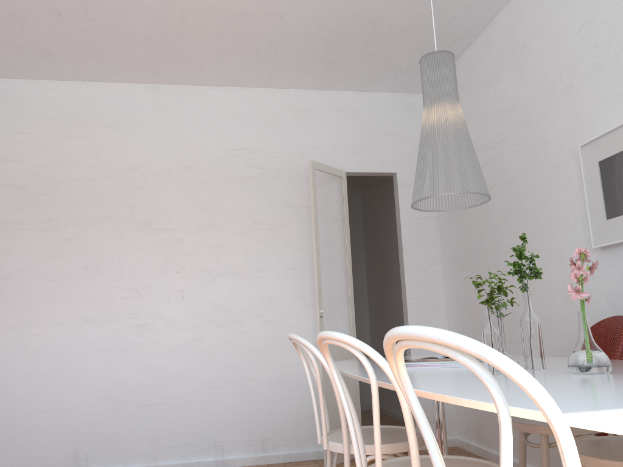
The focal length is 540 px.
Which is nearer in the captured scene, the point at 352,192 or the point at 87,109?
the point at 87,109

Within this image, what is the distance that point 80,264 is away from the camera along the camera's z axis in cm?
391

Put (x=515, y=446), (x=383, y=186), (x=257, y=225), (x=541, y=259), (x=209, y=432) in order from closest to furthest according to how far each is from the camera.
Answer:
(x=541, y=259), (x=515, y=446), (x=209, y=432), (x=257, y=225), (x=383, y=186)

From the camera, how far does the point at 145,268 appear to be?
3.99 m

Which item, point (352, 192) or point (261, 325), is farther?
point (352, 192)

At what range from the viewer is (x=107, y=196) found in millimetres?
4031

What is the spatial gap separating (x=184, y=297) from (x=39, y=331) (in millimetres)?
1013

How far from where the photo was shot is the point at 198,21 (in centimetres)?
344

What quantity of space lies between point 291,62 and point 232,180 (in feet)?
3.27

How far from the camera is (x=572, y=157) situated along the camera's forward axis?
2825 millimetres

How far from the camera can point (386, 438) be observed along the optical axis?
2024mm

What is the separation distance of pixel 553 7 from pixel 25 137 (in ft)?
11.9

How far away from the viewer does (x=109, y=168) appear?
4068 mm

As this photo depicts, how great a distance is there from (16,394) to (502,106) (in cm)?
379

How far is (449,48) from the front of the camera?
155 inches

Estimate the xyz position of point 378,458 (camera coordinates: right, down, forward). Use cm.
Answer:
(17, 55, 139)

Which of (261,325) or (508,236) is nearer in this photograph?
(508,236)

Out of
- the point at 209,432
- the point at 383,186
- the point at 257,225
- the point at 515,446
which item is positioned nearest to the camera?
the point at 515,446

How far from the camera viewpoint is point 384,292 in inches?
233

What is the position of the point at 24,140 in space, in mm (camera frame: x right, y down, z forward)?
(-2127, -756, 3992)

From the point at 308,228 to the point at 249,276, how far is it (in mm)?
605

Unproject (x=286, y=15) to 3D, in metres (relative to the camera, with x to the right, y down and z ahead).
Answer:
(-0.16, -1.44, 3.42)

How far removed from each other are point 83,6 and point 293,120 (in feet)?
5.73
